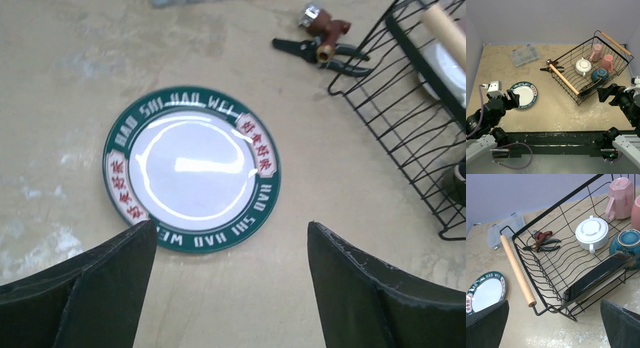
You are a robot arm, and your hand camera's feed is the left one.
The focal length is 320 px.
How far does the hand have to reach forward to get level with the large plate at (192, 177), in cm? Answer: That'd be 16.2 centimeters.
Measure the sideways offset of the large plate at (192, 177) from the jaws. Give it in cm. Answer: Just about 5.5 centimeters left.
